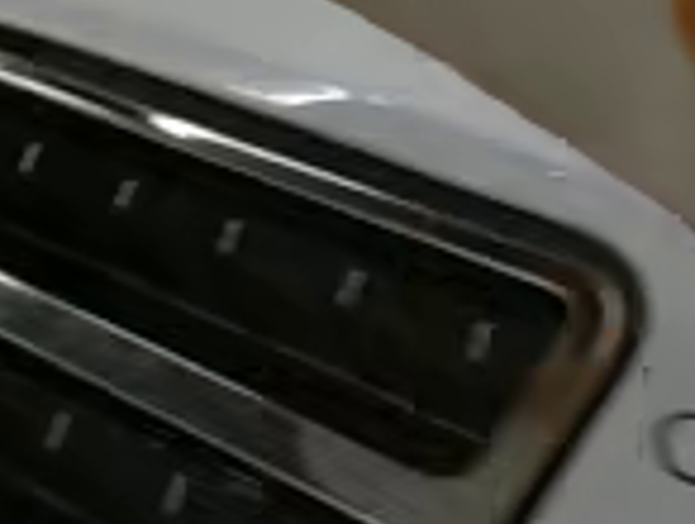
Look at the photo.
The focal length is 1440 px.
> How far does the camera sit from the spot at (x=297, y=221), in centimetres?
24.6 centimetres
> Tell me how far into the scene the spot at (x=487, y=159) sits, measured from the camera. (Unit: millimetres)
243 millimetres
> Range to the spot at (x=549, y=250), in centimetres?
22.5 centimetres
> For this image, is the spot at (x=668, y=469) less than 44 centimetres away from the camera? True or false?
True
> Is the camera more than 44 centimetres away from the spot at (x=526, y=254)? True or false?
False
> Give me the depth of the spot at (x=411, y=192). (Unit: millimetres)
240 millimetres
